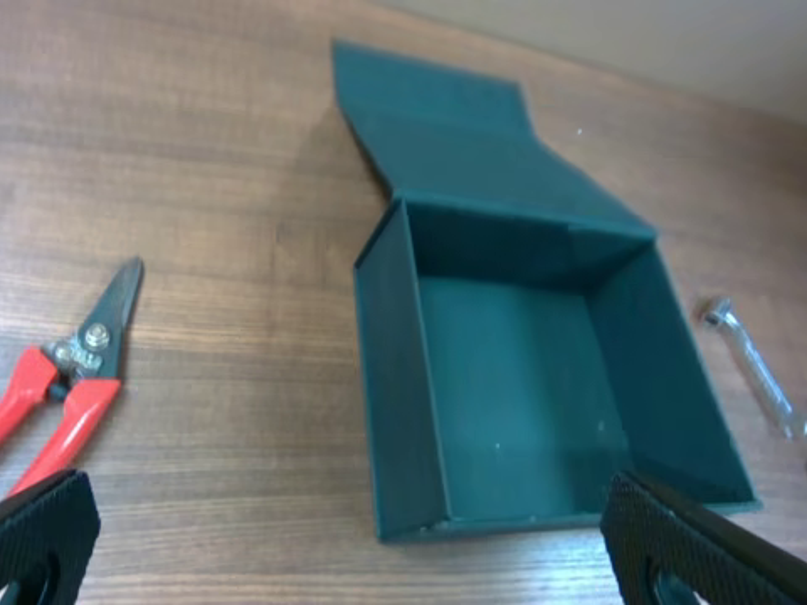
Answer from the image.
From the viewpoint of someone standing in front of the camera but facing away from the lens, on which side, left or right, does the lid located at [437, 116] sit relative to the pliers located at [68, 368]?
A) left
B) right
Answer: B
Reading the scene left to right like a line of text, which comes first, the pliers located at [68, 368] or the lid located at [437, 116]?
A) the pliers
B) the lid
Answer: A
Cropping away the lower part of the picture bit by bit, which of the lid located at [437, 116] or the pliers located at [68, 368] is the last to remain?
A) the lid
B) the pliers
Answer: A
